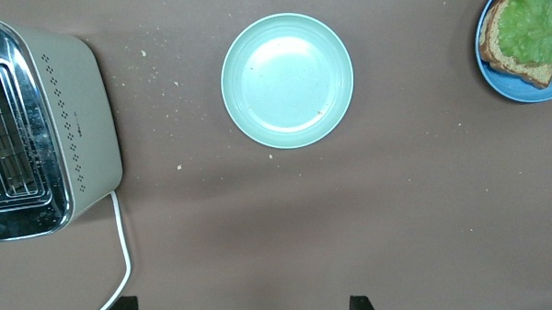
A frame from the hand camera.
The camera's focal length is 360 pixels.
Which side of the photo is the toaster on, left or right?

Left.

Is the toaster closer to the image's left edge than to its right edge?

Yes.

